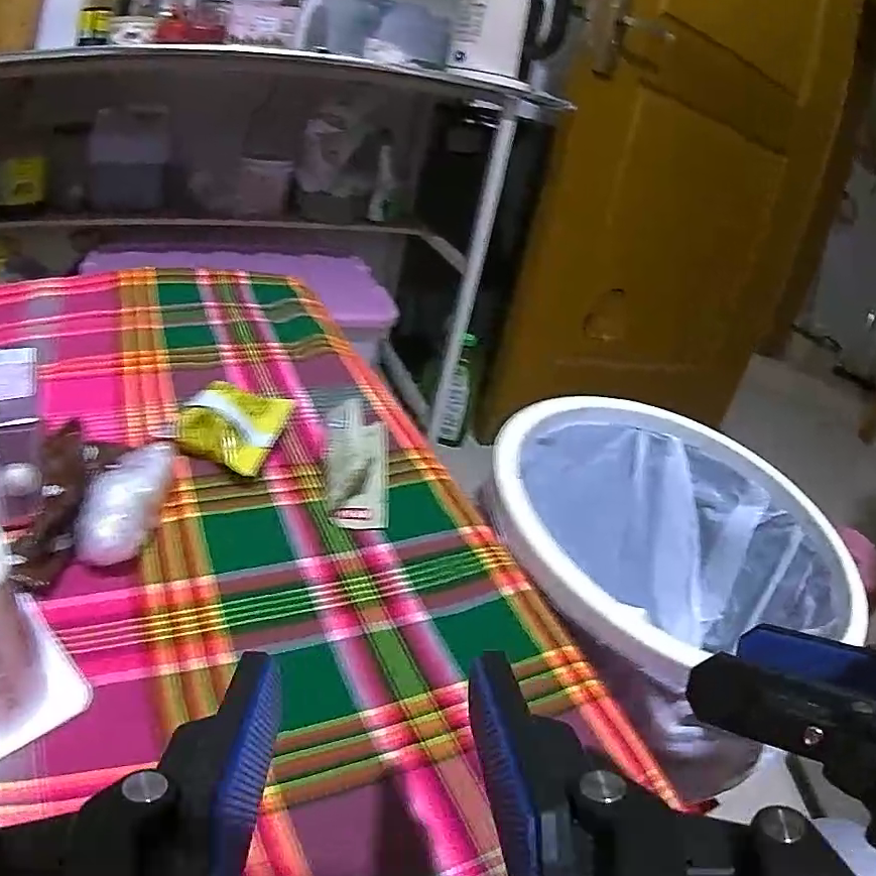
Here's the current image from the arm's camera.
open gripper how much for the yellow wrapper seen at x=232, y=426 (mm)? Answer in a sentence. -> The yellow wrapper seen at x=232, y=426 measures 47mm across.
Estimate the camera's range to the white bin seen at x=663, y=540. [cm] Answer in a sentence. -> Along the camera's viewing axis, the white bin seen at x=663, y=540 is 43.0cm out.
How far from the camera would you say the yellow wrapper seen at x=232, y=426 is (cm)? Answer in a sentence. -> The camera sees the yellow wrapper seen at x=232, y=426 at a depth of 27.7cm.
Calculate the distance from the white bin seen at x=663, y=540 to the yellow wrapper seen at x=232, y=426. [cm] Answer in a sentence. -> The distance of the white bin seen at x=663, y=540 from the yellow wrapper seen at x=232, y=426 is about 32.5cm.
